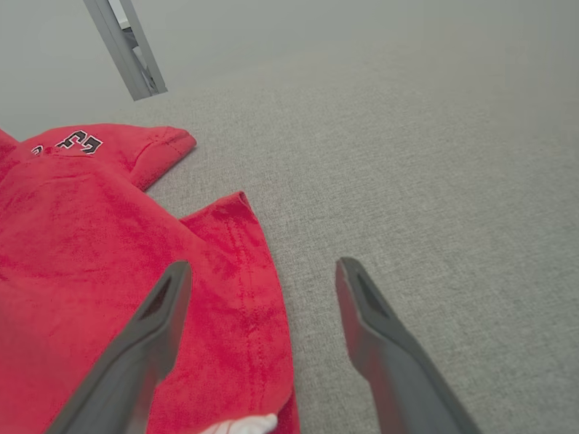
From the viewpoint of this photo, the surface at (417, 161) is 21 centimeters away.
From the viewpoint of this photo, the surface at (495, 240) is 16 centimeters away.
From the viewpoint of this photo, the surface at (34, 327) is 15 centimeters away.
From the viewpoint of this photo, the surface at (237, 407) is 13 centimeters away.
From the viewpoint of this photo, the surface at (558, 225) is 16 centimeters away.
